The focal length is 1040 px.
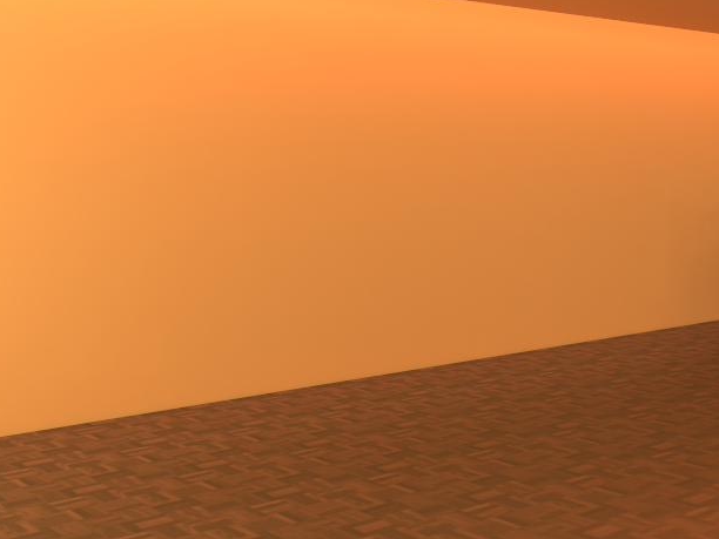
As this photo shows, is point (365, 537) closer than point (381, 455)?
Yes

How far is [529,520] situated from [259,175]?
2217 millimetres

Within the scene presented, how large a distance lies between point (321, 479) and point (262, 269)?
151 centimetres

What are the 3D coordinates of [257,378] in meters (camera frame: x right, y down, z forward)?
(-0.44, 0.48, 4.54)

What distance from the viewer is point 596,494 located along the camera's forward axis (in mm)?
2986

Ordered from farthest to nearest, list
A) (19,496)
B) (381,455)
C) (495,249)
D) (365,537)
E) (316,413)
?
(495,249), (316,413), (381,455), (19,496), (365,537)

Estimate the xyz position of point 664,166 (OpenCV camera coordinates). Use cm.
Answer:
(183, -62, 625)

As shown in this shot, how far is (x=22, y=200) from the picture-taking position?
3.87m

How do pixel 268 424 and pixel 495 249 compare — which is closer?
pixel 268 424

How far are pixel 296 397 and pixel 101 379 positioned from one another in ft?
2.76

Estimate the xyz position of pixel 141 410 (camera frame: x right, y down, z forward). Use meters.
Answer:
(-0.88, 0.57, 4.21)

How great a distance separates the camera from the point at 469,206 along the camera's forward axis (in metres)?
5.27

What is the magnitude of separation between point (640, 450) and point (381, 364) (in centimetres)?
172

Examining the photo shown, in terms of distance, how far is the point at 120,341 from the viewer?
414 cm

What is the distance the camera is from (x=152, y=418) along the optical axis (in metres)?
4.12

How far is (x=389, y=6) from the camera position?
489 centimetres

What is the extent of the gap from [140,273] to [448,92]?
1865mm

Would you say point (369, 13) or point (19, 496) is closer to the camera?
point (19, 496)

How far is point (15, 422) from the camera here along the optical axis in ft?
12.8

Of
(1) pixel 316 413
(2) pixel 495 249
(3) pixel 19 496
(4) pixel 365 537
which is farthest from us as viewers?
(2) pixel 495 249

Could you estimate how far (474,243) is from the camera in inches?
209

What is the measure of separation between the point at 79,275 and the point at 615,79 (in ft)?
11.1

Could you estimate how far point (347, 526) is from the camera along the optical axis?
275 cm
